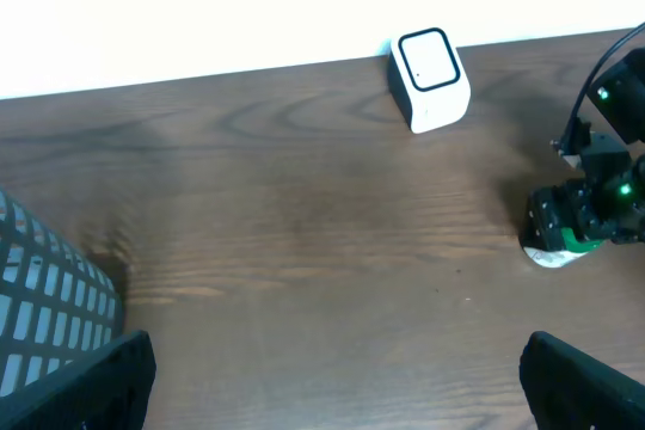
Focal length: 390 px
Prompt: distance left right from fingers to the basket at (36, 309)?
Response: left: 8.8 inches

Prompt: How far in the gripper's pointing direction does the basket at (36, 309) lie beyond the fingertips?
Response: 6.1 inches

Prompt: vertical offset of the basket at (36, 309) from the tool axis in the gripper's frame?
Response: down: 4.7 inches

